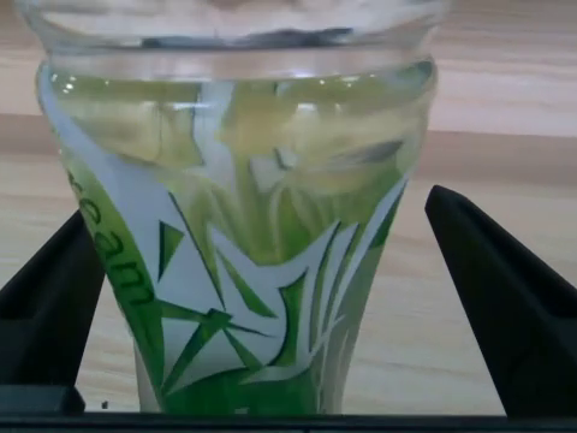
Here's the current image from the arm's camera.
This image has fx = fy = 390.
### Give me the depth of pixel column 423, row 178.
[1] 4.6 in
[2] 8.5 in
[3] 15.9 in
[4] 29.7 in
[3]

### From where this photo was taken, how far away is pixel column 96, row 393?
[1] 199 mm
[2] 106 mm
[1]

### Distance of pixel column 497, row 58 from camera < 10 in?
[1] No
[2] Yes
[1]

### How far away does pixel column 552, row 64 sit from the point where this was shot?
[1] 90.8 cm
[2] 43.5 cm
[2]

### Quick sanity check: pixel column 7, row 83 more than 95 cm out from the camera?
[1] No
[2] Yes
[1]

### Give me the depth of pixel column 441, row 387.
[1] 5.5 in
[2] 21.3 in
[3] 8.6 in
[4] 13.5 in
[3]

